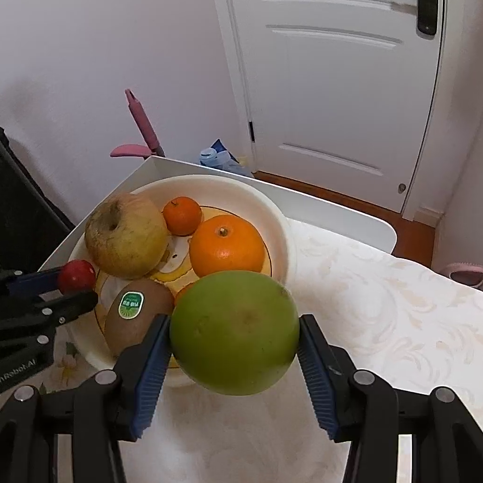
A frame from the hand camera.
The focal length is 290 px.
If the arm adds an item to the left end of the row formed by the green fruit near (235, 325) and the red fruit near (76, 275), which one does it go next to, the green fruit near (235, 325) or the red fruit near (76, 275)? Answer: The red fruit
Suppose a light puff of air blows the red fruit near (76, 275) slightly toward the camera's right. Do the red fruit near (76, 275) and the green fruit near (235, 325) end up further apart or closer together? Answer: Closer together
If this image loads line by line from the top down, which of the orange near (225, 243) or the green fruit near (235, 325) appears on screen first? Answer: The orange
If the red fruit near (76, 275) were moved to exactly where the green fruit near (235, 325) is, would it look smaller in the photo? Answer: No
